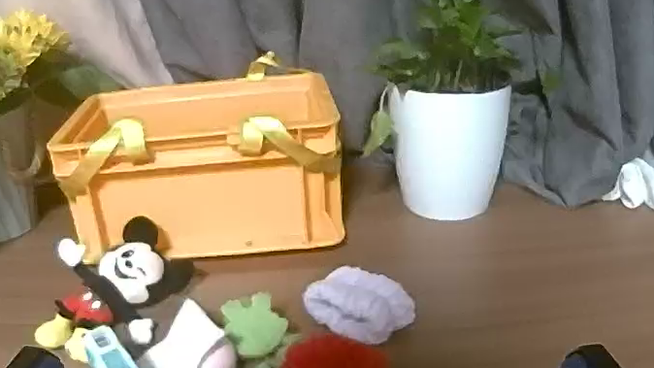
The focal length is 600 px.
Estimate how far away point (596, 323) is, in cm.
47.7
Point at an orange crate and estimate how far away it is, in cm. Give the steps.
Position in the image: (234, 165)
Opposite edges: (59, 181), (339, 156)
Size in the image = √((339 - 59)² + (181 - 156)²) = 281 px
Actual size ≈ 27.8 cm
Depth = focal length × actual size / size in the image = 600 × 27.8 / 281 = 59.4 cm
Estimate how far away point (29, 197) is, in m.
0.69
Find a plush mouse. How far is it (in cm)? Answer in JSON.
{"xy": [132, 279], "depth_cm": 52.1}
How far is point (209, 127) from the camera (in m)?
0.73
